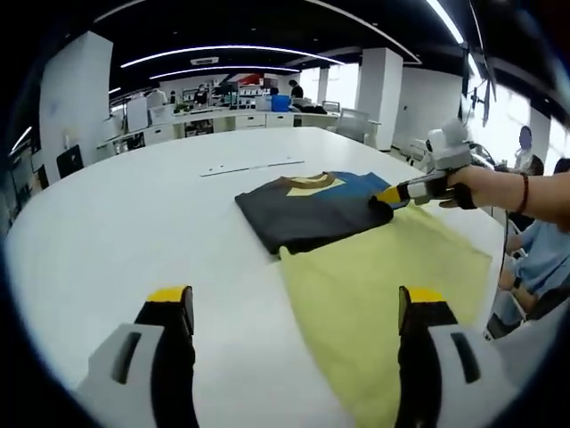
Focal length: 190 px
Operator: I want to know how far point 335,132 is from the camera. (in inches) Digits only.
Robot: 105.8
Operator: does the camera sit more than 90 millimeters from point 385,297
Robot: Yes.
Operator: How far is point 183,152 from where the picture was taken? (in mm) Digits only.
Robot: 587
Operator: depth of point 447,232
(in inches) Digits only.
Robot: 11.1
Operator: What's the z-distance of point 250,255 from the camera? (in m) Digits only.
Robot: 0.229
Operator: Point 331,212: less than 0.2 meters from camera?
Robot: No.
